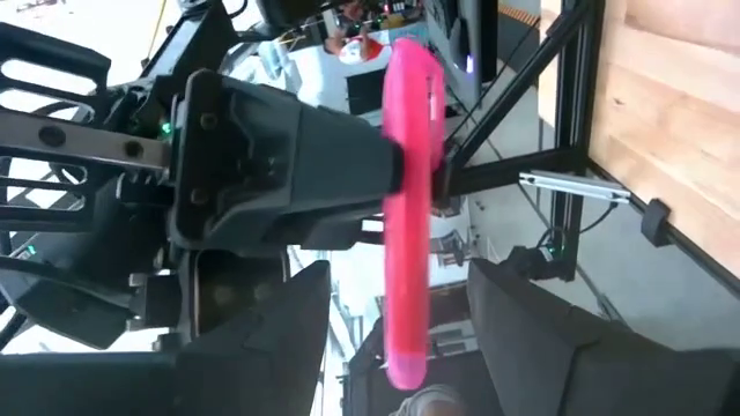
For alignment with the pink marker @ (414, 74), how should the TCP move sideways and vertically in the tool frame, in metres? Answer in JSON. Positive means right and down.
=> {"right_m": 0.001, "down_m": -0.055}
